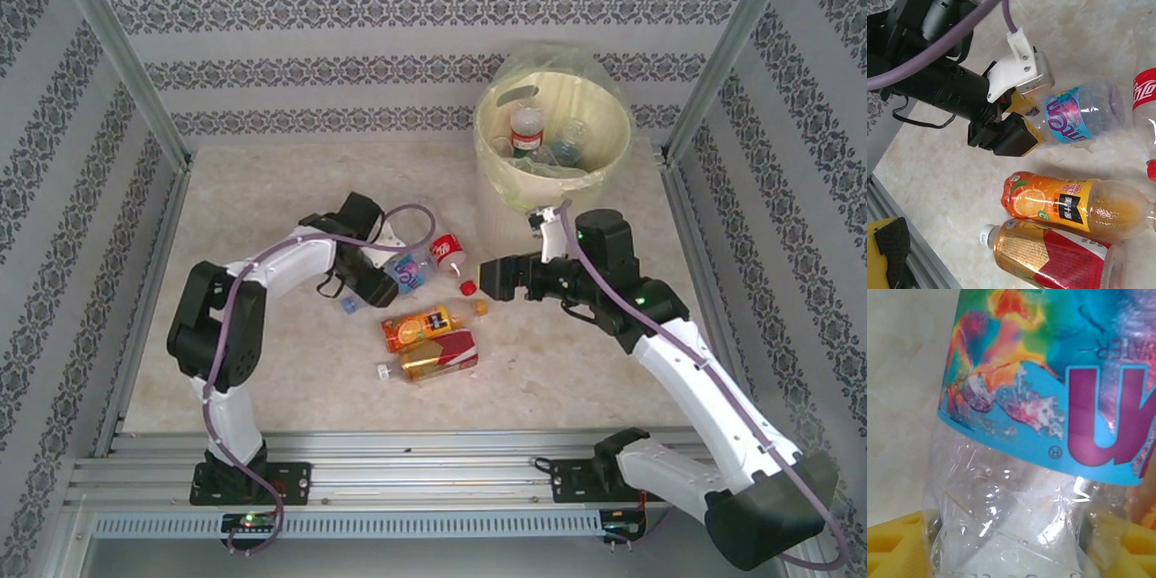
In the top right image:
> Would moving the gripper 30 cm in its pointing direction leave it still before the orange bottle @ (1078, 202)? (Y/N)
N
> sideways offset the orange bottle @ (1078, 202) vs gripper
Give it in centimetres.
right: 5.1 cm
